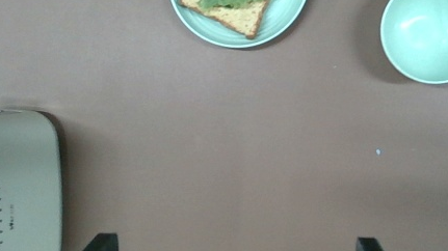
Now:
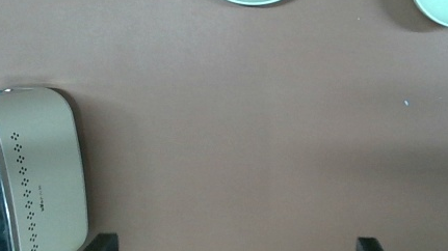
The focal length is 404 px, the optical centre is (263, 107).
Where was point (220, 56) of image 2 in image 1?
[200, 93]
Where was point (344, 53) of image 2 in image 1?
[319, 99]
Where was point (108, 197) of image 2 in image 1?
[83, 221]
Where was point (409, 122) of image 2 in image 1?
[380, 172]
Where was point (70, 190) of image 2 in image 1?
[44, 211]
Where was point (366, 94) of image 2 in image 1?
[338, 141]
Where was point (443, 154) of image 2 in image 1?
[413, 206]
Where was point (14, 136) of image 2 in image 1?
out of view
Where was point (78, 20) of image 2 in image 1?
[72, 50]
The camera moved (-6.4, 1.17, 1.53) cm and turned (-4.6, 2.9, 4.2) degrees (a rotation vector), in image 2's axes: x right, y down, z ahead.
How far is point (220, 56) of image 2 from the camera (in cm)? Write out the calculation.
In image 1: (200, 93)
Lens distortion: small
Without the rotation = (200, 93) rotated by (4.6, -2.9, -4.2) degrees = (176, 66)
Shift in x = 176 − 220 = -44 px
Pixels from centre = 176 − 263 = -87 px
Depth = (focal length × move right − pixels from centre × move ahead) ÷ shift = (404 × (-6.4) − (-87) × 1.53) ÷ (-44) = (-2585.6 − (-133.11)) ÷ (-44) = -2452.49 ÷ (-44) = 55.7 cm
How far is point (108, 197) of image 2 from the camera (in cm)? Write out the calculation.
In image 1: (83, 221)
Lens distortion: small
Without the rotation = (83, 221) rotated by (4.6, -2.9, -4.2) degrees = (70, 202)
Shift in x = 70 − 108 = -38 px
Pixels from centre = 70 − 263 = -193 px
Depth = (focal length × move right − pixels from centre × move ahead) ÷ shift = (404 × (-6.4) − (-193) × 1.53) ÷ (-38) = (-2585.6 − (-295.29)) ÷ (-38) = -2290.31 ÷ (-38) = 60.3 cm
